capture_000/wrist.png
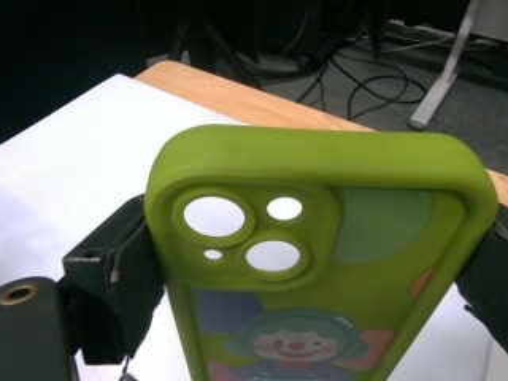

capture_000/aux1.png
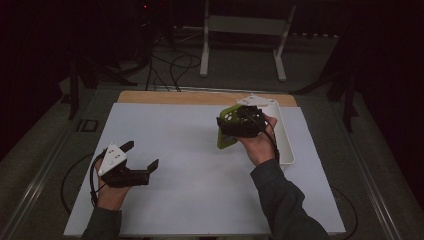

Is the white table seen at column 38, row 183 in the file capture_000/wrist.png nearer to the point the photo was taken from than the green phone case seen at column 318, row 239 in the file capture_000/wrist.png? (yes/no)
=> No.
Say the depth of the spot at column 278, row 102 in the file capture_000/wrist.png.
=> 20.3 inches.
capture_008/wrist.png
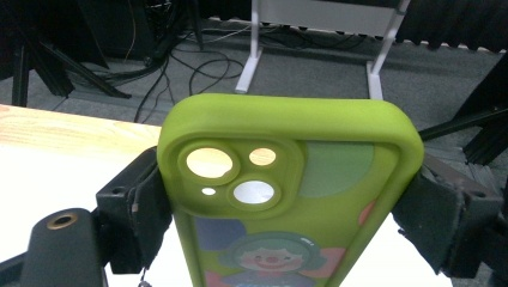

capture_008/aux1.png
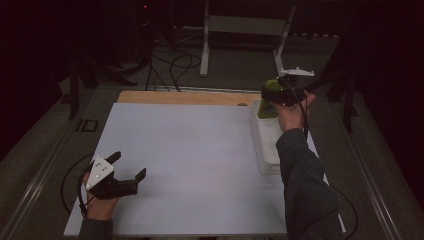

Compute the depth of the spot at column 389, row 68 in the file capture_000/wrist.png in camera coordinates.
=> 65.1 inches.
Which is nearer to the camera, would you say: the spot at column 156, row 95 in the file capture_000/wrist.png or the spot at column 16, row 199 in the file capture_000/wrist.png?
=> The spot at column 16, row 199 in the file capture_000/wrist.png.
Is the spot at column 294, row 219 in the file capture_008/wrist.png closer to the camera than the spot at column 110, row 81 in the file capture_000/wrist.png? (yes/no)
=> Yes.
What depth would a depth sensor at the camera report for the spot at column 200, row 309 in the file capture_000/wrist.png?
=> 3.7 inches.
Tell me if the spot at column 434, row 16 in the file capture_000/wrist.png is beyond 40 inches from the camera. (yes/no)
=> Yes.
